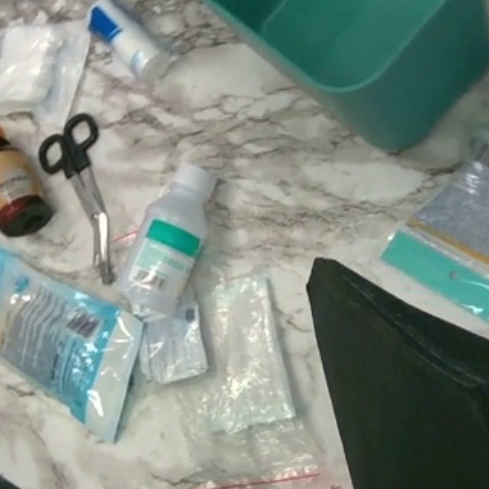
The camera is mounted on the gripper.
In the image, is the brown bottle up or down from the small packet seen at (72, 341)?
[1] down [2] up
2

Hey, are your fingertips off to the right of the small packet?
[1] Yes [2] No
1

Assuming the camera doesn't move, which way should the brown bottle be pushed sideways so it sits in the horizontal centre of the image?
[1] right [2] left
1

